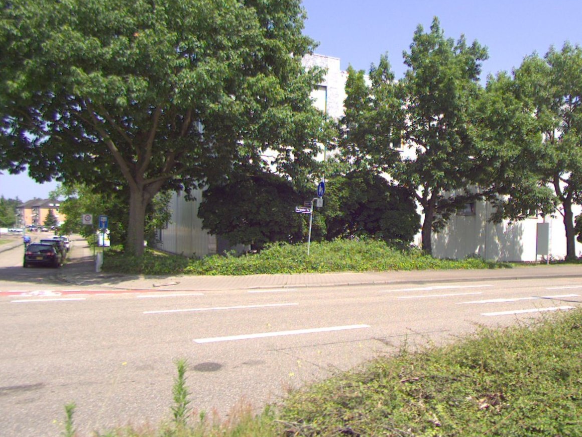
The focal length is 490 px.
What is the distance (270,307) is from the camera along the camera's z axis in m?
10.7

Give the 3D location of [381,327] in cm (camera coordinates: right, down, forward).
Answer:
(151, 173, 805)

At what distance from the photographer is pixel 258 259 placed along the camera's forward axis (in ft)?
62.8

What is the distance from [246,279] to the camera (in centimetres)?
1694

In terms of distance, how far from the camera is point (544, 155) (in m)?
22.0

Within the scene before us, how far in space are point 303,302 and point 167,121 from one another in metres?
19.3

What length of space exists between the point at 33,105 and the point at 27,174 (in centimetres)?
354

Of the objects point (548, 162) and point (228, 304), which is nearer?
point (228, 304)

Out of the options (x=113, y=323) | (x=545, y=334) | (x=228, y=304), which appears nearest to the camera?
(x=545, y=334)

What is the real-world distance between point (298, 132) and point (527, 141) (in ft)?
34.2

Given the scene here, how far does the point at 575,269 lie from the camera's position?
75.3 feet

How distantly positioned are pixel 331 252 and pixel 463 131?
7.92m

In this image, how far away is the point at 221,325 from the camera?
833 centimetres

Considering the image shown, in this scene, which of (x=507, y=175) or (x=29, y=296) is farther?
(x=507, y=175)

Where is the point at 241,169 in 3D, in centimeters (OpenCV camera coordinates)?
(-228, -217, 2334)

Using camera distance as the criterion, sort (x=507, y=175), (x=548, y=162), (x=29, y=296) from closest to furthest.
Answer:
(x=29, y=296), (x=548, y=162), (x=507, y=175)

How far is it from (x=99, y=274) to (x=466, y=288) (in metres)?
14.3

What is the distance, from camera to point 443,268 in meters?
21.5

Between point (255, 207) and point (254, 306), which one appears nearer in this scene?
point (254, 306)

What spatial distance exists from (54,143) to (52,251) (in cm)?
1050

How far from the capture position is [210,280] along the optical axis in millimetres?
17104

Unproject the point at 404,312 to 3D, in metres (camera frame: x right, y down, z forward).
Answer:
(2.27, 1.78, 9.62)

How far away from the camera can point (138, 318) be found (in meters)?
9.16
